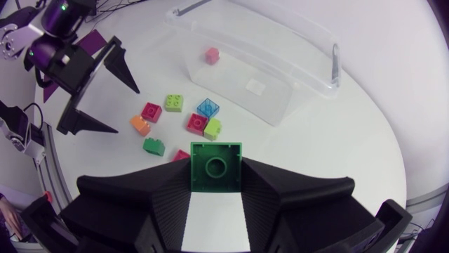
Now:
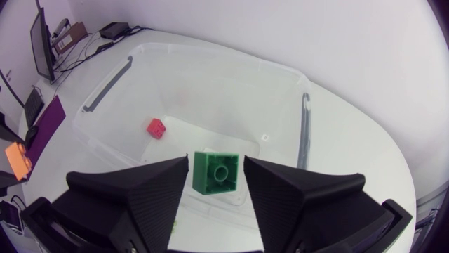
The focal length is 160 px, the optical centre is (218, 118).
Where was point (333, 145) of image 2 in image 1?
[345, 109]
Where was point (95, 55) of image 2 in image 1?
[140, 2]
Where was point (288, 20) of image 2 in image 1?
[323, 9]
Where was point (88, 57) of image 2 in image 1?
[132, 3]
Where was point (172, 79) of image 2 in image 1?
[239, 19]
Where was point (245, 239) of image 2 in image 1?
[276, 158]
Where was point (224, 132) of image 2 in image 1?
[266, 72]
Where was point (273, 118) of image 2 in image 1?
[308, 64]
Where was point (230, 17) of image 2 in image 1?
out of view
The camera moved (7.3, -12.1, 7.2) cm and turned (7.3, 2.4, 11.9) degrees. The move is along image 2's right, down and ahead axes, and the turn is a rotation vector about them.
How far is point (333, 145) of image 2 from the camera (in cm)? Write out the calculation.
In image 1: (345, 109)
Lens distortion: too large to triangulate
Estimated depth ≈ 31.1 cm
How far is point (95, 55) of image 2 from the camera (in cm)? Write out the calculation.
In image 1: (140, 2)
Lens distortion: too large to triangulate
Estimated depth ≈ 59.5 cm
